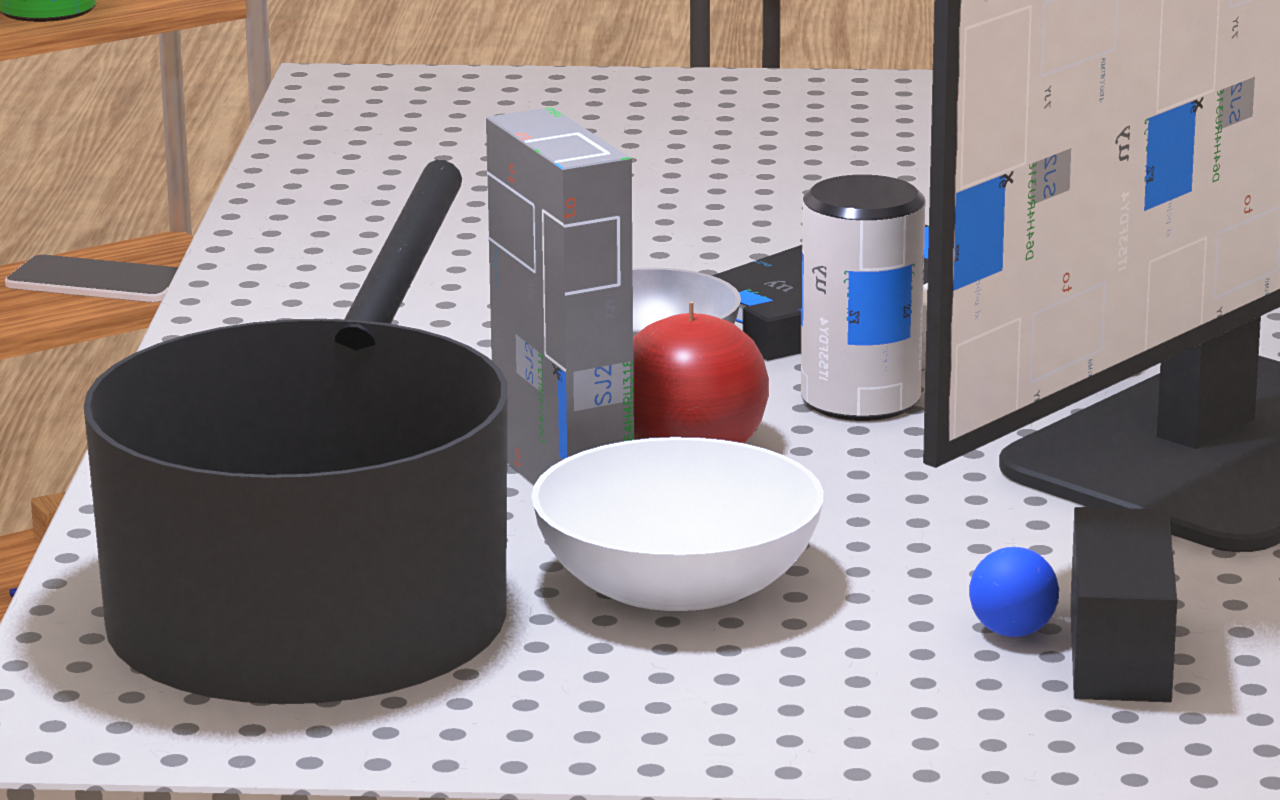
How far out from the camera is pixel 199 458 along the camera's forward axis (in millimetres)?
1840

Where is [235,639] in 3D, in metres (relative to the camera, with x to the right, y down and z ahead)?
(-0.185, 0.110, 1.689)

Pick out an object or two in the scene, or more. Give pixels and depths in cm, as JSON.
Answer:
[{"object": "pot", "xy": [314, 543], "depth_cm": 166.8}]

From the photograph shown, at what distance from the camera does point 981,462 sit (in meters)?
1.957

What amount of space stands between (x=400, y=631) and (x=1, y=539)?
5.926 feet

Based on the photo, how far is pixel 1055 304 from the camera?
5.893 ft

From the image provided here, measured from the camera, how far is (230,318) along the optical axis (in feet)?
7.096

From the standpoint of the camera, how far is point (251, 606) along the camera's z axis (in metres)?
1.681

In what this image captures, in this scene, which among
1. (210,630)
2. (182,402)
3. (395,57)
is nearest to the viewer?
(210,630)

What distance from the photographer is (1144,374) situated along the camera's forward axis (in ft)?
6.797

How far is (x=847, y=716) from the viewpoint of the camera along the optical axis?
1.684 metres

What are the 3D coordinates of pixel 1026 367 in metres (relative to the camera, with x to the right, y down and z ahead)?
(0.188, -0.016, 1.791)

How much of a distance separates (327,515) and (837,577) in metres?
0.289

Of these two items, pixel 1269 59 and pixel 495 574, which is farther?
pixel 1269 59

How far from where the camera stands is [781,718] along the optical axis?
168.3cm

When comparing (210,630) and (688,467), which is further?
(688,467)

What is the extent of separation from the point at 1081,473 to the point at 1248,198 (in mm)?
166

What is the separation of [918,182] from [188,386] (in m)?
0.702
